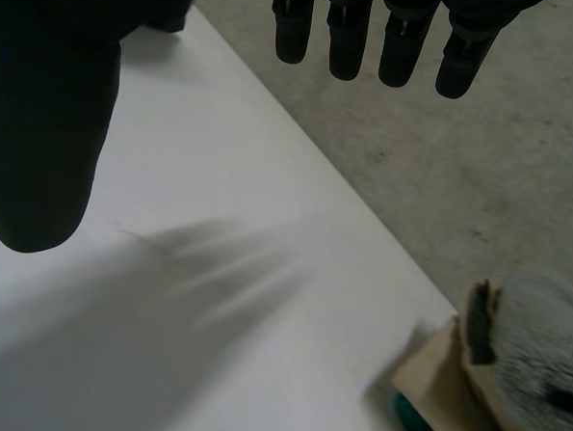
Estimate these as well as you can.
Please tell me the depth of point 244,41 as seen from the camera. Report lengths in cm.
75.1
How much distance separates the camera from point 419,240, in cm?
66.0
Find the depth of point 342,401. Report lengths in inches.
10.5
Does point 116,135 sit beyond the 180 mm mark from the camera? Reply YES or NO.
YES.
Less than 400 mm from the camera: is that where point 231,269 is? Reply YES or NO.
YES.
